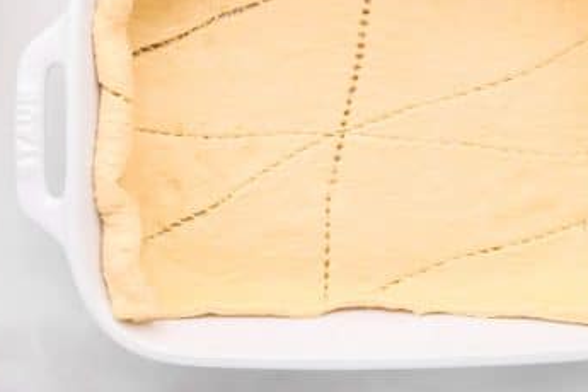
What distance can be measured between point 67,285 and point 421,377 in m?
0.29

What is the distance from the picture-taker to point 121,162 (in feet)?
2.77

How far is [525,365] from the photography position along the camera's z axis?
94cm

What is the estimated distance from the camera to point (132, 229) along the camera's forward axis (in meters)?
0.86

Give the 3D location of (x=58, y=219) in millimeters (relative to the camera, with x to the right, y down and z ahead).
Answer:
(-165, 16, 846)

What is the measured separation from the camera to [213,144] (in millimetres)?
902

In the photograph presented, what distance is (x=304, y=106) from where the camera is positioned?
905mm

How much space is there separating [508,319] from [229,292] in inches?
8.2

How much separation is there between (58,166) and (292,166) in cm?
18

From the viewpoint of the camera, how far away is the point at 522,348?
33.3 inches

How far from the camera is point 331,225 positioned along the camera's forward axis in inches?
35.9

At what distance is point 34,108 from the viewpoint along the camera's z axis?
0.82 meters

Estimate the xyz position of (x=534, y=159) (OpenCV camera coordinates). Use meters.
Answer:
(0.18, -0.03, 0.90)

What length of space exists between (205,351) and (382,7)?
0.93 ft

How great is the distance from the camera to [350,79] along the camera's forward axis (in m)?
0.90

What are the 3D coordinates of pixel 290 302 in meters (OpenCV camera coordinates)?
(0.00, 0.08, 0.89)

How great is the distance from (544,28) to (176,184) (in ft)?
0.98

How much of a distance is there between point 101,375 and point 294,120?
254 mm
